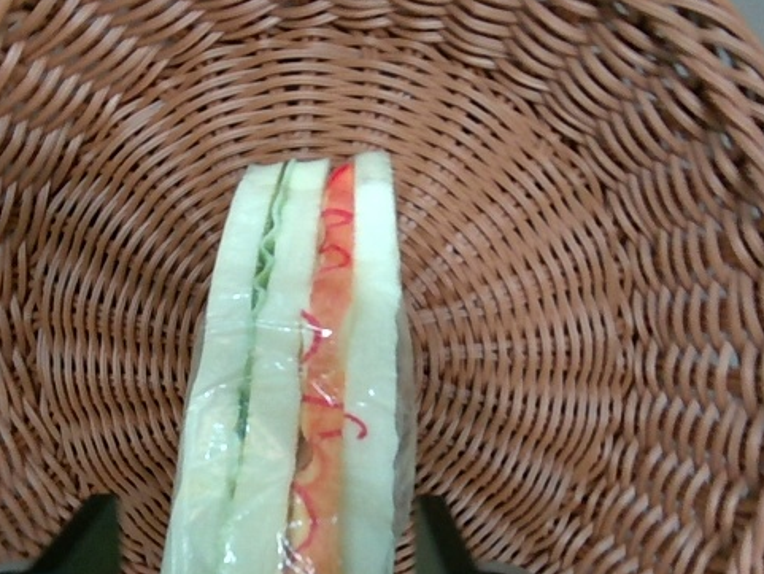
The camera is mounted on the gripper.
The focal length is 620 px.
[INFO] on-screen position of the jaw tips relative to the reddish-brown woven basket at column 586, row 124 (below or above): below
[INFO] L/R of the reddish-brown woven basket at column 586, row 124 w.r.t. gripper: right
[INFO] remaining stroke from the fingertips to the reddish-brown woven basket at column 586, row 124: 4.6 centimetres
